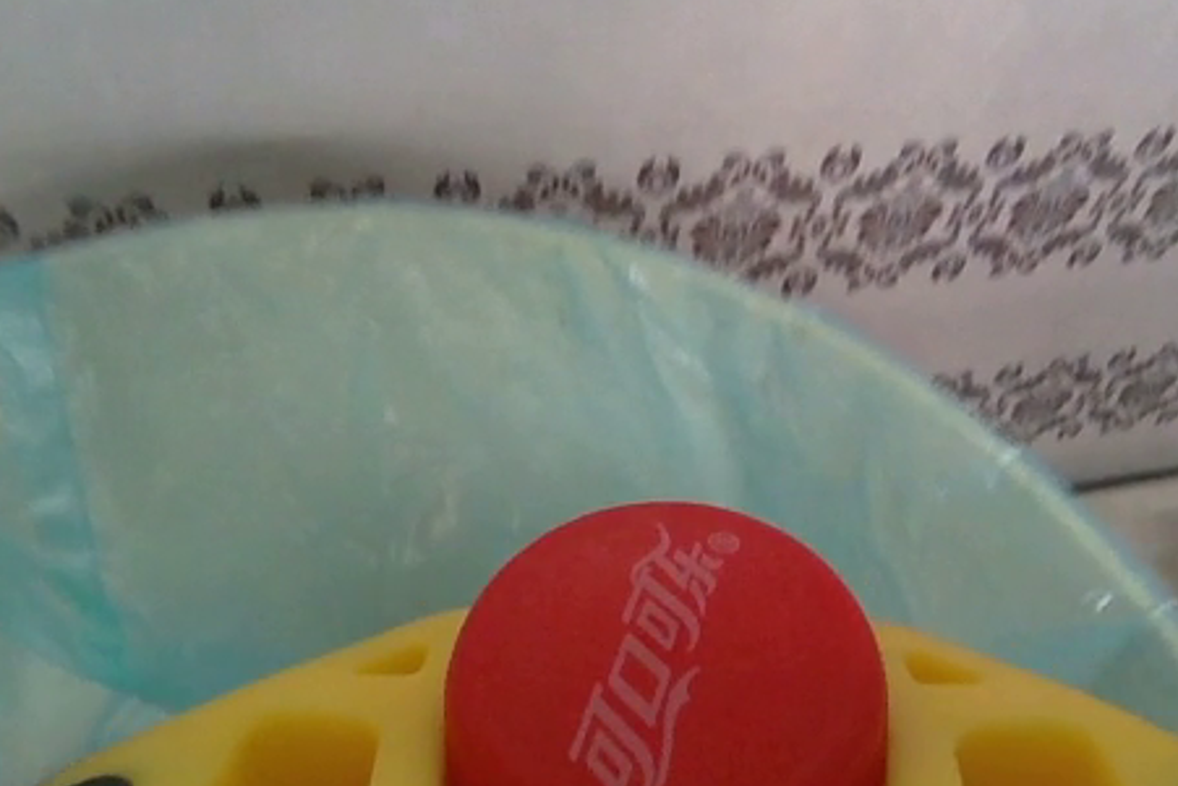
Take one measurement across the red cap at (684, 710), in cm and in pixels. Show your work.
Physical size ≈ 2.9 cm
Edges: (445, 710), (886, 710)
Size in the image = 886 − 445 = 441 px
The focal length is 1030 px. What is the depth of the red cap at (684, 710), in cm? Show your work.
Depth = focal length × physical size ÷ size in the image = 1030 × 2.9 ÷ 441 = 6.8 cm
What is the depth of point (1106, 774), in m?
0.069
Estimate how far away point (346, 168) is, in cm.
27.7
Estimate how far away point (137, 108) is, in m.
0.246
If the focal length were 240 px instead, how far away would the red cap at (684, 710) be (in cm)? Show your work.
Depth = focal length × physical size ÷ size in the image = 240 × 2.9 ÷ 441 = 1.6 cm
